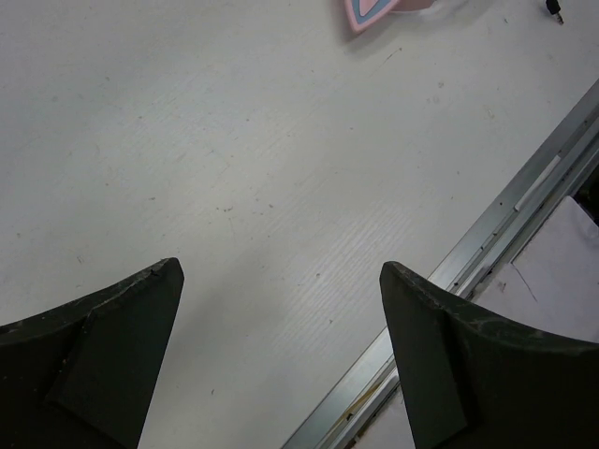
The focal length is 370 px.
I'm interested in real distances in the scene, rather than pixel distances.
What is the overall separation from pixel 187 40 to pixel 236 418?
295mm

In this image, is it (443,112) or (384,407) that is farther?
(443,112)

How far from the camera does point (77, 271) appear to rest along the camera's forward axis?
260 millimetres

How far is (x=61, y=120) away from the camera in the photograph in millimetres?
269

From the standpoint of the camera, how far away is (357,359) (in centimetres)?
28.8

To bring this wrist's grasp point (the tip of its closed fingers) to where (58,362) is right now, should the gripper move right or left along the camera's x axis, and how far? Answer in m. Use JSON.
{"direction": "left", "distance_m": 0.043}

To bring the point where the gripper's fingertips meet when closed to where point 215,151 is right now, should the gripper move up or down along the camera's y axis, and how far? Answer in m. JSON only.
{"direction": "up", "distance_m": 0.077}

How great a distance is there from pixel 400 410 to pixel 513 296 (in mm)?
138

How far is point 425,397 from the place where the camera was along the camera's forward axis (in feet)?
0.33

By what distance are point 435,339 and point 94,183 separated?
0.26 m

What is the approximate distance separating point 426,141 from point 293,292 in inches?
6.85

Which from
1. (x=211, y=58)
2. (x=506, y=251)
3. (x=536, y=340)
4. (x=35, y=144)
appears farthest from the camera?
(x=506, y=251)

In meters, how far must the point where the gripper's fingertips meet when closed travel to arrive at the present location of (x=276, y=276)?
0.14

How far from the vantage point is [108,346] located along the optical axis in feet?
0.31

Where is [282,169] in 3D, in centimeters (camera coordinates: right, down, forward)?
(-0.8, -4.7, 29.5)

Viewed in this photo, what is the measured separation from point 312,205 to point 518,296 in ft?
0.65

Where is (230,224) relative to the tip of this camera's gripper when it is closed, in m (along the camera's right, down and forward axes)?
(-0.042, -0.019, 0.133)

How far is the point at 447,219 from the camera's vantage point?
315 millimetres

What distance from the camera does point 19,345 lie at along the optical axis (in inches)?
2.62

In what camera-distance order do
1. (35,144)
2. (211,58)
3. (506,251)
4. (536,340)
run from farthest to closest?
(506,251)
(211,58)
(35,144)
(536,340)

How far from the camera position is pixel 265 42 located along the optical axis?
11.97 inches

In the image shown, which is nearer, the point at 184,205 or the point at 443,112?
the point at 184,205

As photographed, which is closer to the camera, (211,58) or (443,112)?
(211,58)

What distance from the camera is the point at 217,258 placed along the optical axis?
0.913 feet

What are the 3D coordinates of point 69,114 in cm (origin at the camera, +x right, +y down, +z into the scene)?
(-16.6, -8.4, 27.1)

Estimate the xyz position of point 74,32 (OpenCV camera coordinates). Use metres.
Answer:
(-0.167, -0.150, 0.278)

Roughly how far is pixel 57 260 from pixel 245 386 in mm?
163
